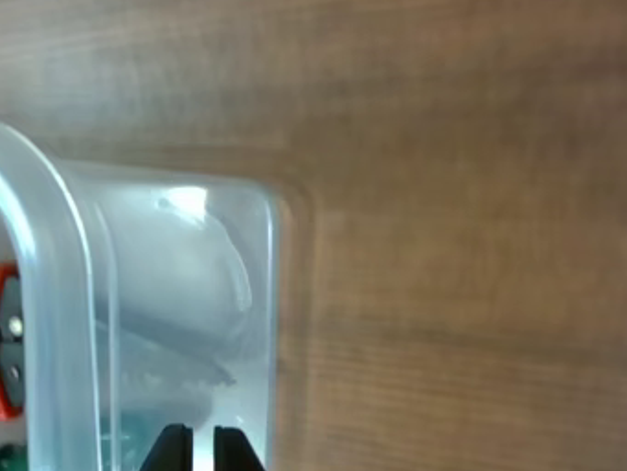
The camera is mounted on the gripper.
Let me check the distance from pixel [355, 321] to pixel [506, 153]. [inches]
2.1 in
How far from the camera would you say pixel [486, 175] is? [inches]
5.7 in
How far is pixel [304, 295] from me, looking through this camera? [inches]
6.3 in
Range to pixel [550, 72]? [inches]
5.4 in
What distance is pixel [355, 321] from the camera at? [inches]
6.2 in
